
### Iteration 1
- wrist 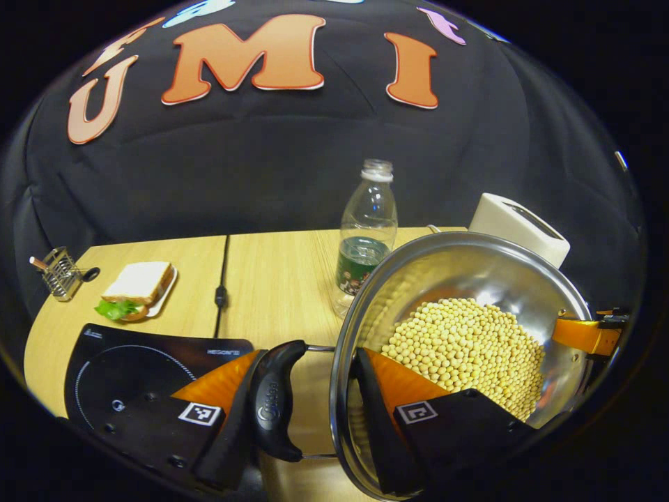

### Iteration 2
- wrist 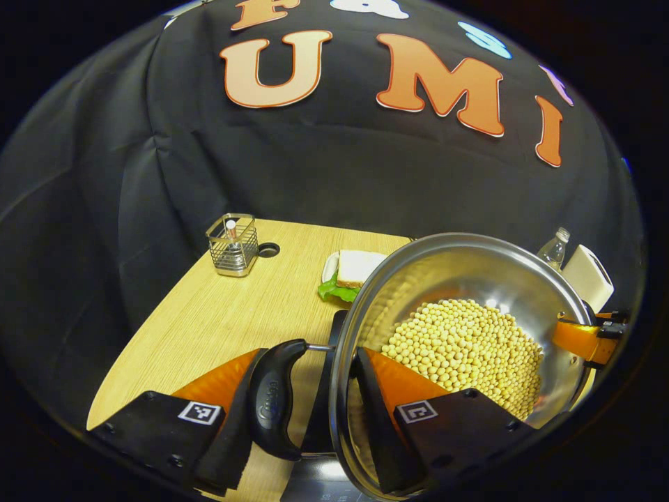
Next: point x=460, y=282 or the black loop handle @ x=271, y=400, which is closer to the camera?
The black loop handle @ x=271, y=400.
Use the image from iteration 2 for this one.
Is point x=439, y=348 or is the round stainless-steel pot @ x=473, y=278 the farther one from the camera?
The round stainless-steel pot @ x=473, y=278.
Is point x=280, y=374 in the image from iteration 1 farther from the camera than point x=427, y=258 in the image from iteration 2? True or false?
False.
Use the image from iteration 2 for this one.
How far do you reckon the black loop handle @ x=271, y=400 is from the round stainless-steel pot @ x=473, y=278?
Roughly 24.0 cm.
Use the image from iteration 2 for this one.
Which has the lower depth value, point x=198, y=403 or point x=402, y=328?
Point x=198, y=403.
